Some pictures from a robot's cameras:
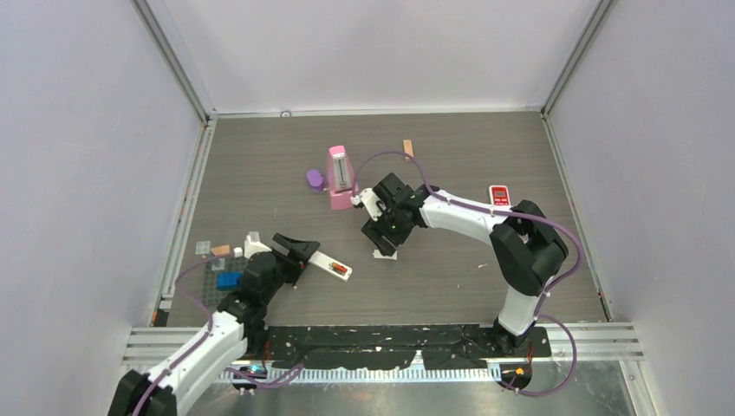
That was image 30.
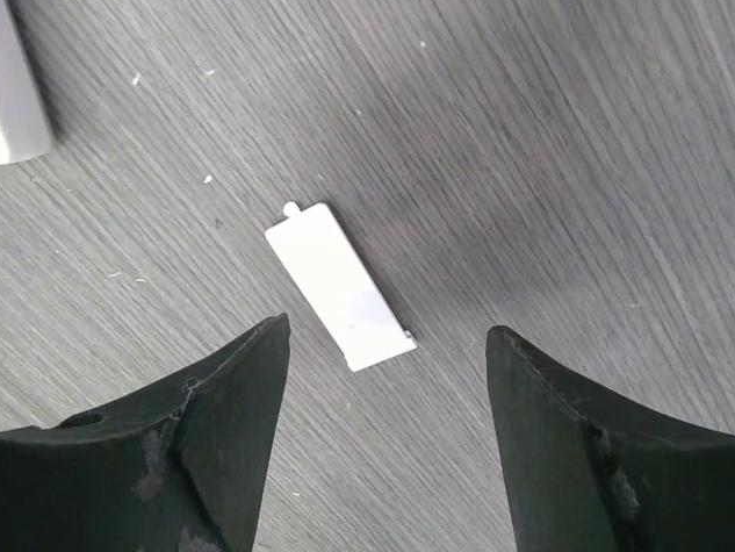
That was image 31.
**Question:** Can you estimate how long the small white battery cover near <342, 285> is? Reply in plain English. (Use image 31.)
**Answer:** I'd guess 6.5 cm.

